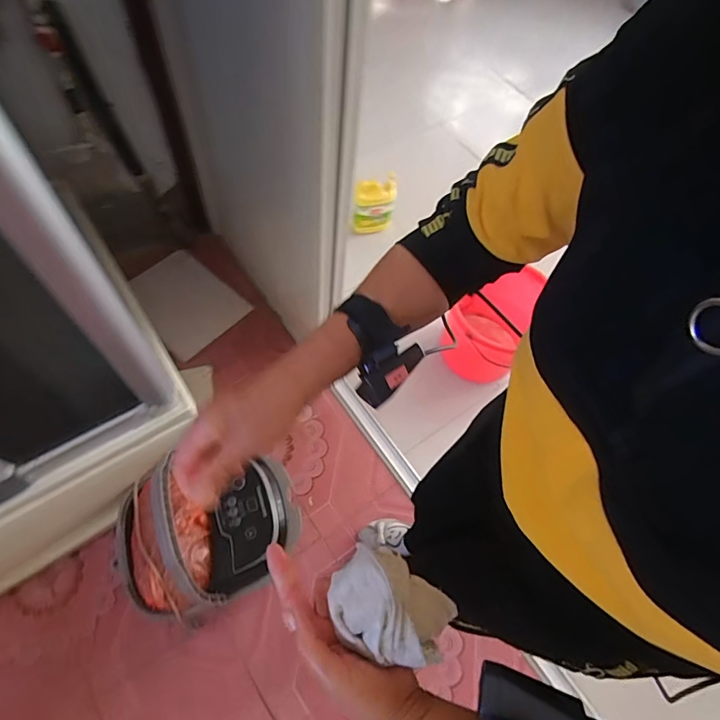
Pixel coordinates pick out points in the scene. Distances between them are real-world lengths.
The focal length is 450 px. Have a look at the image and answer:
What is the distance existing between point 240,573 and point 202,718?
401 mm

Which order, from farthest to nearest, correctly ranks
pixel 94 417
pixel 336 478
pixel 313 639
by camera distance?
pixel 336 478 > pixel 94 417 > pixel 313 639

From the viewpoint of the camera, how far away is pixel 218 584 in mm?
920

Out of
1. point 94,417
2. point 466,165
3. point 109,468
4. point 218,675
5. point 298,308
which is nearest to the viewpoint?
point 94,417

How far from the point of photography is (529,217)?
1.037 feet

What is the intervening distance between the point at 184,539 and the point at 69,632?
508mm

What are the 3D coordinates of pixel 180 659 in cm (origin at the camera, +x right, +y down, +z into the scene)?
(-42.7, 71.4, 106.5)

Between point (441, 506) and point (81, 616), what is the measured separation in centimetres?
95.7

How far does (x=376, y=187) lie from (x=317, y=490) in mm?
1143

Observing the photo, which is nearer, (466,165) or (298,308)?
(298,308)

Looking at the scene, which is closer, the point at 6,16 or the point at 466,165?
the point at 6,16

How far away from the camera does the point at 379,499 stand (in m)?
1.298

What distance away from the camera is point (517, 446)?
33.7 centimetres

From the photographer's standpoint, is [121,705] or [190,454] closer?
[190,454]

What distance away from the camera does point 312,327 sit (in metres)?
1.664

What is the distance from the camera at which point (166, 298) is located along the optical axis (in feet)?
5.058

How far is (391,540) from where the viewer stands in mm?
1197

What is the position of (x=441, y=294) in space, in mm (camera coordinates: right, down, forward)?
(76, -61, 413)

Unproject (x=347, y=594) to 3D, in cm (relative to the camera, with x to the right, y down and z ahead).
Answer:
(-0.9, 16.7, 31.7)

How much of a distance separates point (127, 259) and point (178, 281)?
20.8 centimetres

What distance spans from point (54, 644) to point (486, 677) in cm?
123.2

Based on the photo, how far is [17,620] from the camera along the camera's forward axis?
1108 mm

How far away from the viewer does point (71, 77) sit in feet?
3.812
